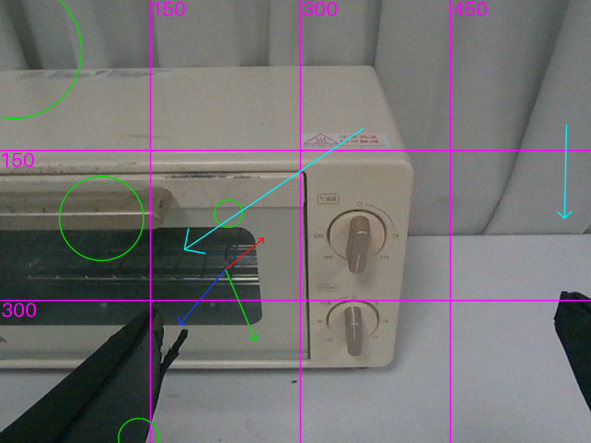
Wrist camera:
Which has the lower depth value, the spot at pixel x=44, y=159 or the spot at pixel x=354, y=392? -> the spot at pixel x=44, y=159
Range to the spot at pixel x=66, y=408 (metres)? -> 0.072 meters
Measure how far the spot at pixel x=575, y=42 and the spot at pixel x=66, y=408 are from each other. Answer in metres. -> 0.470 meters
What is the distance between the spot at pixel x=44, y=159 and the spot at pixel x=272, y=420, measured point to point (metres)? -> 0.243 meters
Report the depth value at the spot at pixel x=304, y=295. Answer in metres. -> 0.348 meters
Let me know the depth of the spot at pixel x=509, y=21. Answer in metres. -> 0.425 meters
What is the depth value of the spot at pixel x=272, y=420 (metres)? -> 0.372 meters
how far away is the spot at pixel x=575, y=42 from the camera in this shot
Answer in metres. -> 0.407 meters
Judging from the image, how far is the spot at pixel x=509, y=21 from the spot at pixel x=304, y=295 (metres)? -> 0.307 meters
